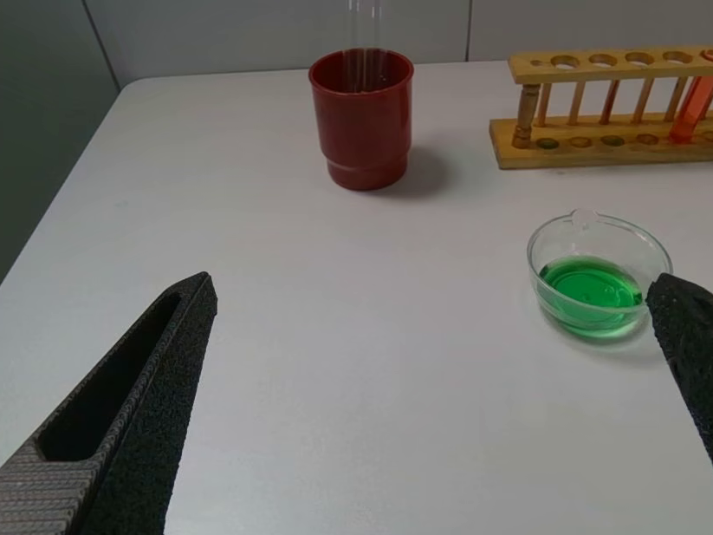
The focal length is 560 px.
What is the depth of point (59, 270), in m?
0.422
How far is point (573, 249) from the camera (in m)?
0.400
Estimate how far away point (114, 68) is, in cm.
64.1
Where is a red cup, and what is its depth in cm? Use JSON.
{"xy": [362, 118], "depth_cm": 42.0}
